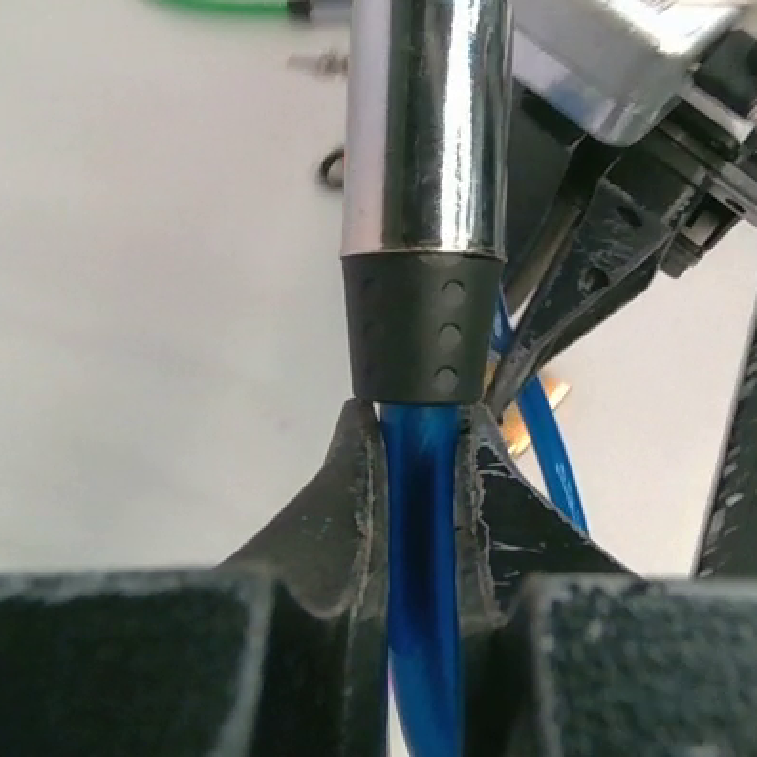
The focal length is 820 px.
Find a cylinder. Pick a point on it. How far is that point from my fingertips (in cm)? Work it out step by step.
Where the fingertips would meet: pixel (429, 418), depth: about 14.9 cm
Cylinder: pixel (431, 21), depth: about 10.9 cm
Ahead = object depth - fingertip depth = 10.9 - 14.9 = -4.0 cm
Right of the fingertips: about 0.1 cm
Down from the fingertips: about -5.7 cm
Straight-line distance = sqrt(ahead^2 + right^2 + down^2) = sqrt((-4.0)^2 + 0.1^2 + (-5.7)^2) = 7.0 cm
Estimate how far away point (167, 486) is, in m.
0.508
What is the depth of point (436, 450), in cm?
11.5
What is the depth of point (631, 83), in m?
0.151
